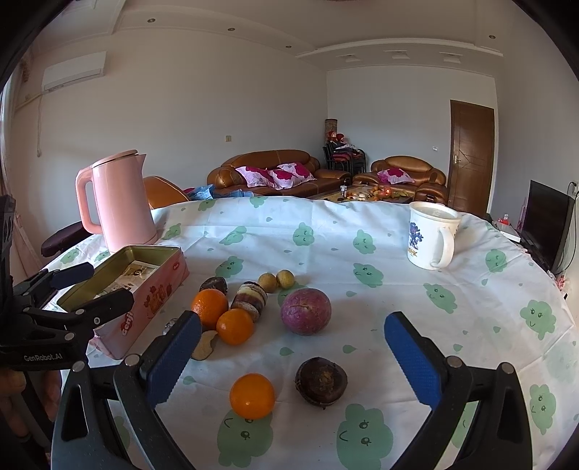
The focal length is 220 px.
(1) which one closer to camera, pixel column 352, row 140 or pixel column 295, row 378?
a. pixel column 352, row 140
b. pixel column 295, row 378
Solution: b.
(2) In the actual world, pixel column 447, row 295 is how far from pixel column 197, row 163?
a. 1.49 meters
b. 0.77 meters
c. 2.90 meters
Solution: c.
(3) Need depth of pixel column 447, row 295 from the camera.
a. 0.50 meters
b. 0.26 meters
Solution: b.
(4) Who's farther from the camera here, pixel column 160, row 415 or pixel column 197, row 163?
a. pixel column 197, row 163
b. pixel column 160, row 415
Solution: a.
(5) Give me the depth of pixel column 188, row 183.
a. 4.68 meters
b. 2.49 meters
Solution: b.
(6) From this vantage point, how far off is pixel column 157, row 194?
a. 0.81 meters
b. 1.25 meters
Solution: b.
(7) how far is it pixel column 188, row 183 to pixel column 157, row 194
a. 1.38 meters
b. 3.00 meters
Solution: a.
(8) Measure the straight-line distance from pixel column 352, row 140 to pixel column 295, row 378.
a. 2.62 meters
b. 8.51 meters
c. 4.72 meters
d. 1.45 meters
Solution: c.
